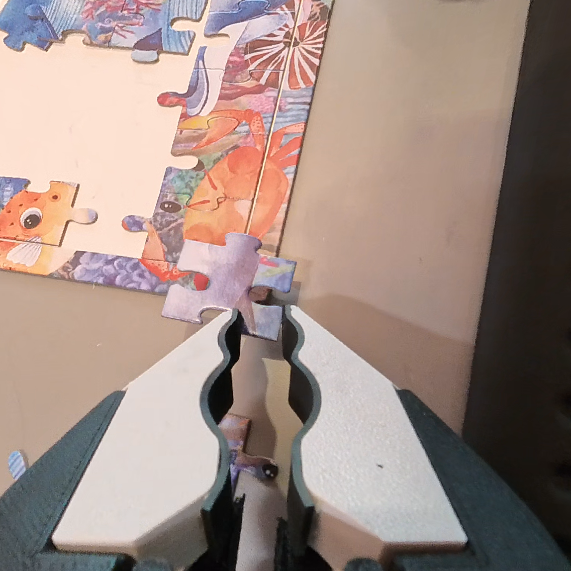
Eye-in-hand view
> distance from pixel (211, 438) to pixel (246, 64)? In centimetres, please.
19.6 cm.
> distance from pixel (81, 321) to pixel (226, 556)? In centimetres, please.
12.2 cm.
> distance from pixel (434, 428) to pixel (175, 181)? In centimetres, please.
16.5 cm.
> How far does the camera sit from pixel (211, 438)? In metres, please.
0.077 m.
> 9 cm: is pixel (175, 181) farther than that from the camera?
Yep.
